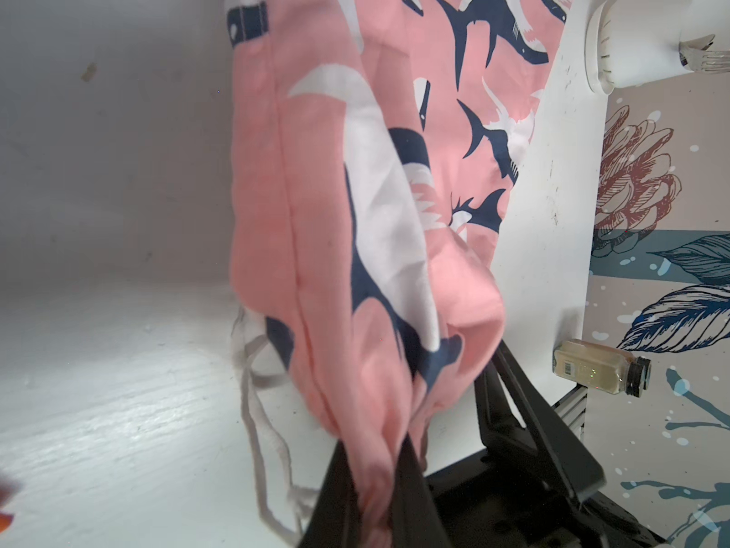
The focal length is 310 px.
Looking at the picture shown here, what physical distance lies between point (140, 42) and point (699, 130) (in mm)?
745

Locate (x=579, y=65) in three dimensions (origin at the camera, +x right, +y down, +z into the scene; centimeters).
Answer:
(30.8, -28.0, 41.6)

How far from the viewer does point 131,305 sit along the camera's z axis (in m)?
0.136

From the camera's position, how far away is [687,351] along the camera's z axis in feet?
1.618

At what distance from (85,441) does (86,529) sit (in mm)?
36

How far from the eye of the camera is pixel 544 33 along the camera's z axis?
0.283 meters

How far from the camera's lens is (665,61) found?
369 millimetres

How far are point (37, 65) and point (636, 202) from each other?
755mm

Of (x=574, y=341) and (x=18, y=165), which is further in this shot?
(x=574, y=341)

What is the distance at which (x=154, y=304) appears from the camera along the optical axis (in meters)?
0.141

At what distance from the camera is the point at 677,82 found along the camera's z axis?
0.491 m

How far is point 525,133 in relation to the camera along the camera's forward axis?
0.279m

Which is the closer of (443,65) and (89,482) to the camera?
(89,482)

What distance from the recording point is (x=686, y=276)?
0.490 meters

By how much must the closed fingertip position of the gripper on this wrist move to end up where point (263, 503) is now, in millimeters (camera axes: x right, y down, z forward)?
(-64, 77, 89)

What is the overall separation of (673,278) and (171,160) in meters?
0.725

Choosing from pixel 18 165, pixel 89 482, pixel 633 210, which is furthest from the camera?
pixel 633 210

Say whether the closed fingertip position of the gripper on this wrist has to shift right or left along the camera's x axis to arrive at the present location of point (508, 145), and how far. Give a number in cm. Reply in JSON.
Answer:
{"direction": "right", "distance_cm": 12.2}

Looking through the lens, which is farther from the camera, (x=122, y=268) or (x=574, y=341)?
(x=574, y=341)

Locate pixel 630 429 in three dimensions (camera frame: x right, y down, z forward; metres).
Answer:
(0.506, 0.276, 0.557)

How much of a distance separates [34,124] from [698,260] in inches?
30.18

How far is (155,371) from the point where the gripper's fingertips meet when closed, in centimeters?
11.1

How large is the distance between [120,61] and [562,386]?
637 mm

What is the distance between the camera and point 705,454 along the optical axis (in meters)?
0.480

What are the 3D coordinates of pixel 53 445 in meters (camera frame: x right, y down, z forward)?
(-0.120, 0.062, 0.126)

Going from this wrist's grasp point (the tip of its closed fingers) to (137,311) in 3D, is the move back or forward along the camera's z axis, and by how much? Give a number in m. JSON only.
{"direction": "forward", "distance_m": 0.042}

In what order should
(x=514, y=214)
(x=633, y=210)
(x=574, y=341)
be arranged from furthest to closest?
(x=633, y=210) > (x=574, y=341) > (x=514, y=214)
